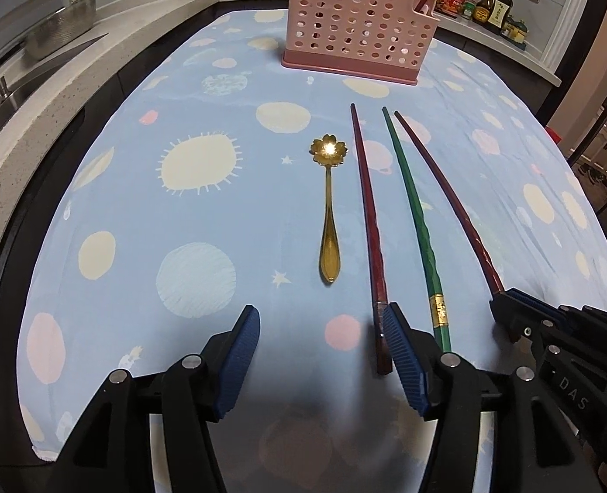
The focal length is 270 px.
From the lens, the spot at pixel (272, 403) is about 11 cm away.
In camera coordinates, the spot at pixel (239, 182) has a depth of 18 cm.
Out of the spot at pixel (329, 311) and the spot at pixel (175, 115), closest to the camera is the spot at pixel (329, 311).
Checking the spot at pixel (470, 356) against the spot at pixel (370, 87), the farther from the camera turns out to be the spot at pixel (370, 87).
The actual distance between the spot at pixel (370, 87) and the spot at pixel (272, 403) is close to 31 cm.
